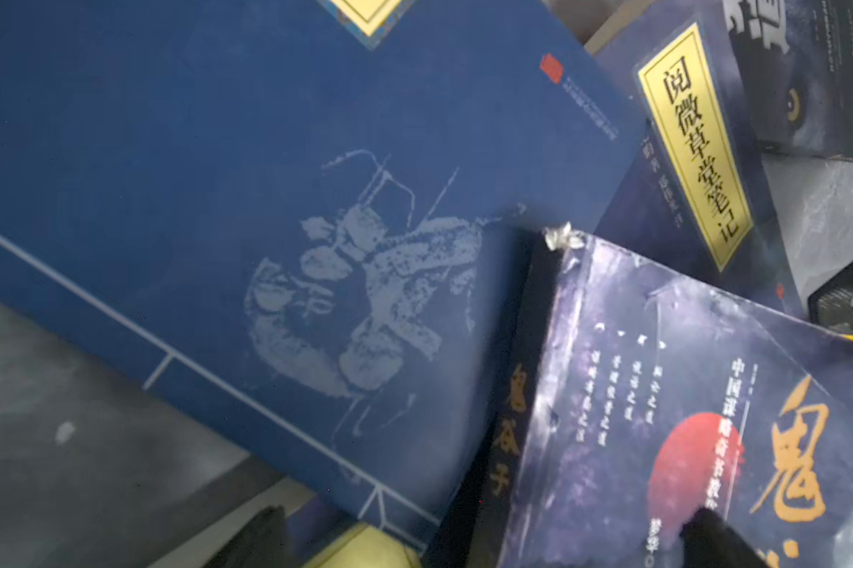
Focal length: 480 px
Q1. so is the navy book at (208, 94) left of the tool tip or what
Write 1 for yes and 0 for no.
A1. 1

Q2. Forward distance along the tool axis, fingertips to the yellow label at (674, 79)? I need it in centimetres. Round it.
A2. The yellow label at (674, 79) lies ahead of the gripper tips, along the gripper axis, by 13 cm.

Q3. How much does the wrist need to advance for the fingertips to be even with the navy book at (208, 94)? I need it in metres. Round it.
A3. In the pointing direction, the distance still to close between the jaws and the navy book at (208, 94) is 0.04 m.

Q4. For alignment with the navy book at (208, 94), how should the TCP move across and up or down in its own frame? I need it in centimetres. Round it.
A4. To line the gripper up with the navy book at (208, 94) in its own frame, it should move 6 cm left and 7 cm up.

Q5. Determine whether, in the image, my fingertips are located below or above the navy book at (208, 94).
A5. In the image, the fingertips are below the navy book at (208, 94).

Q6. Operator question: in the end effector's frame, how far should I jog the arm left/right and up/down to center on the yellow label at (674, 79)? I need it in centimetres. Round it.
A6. Aligning the claw with the yellow label at (674, 79) in the gripper frame takes 7 cm right and 6 cm up.

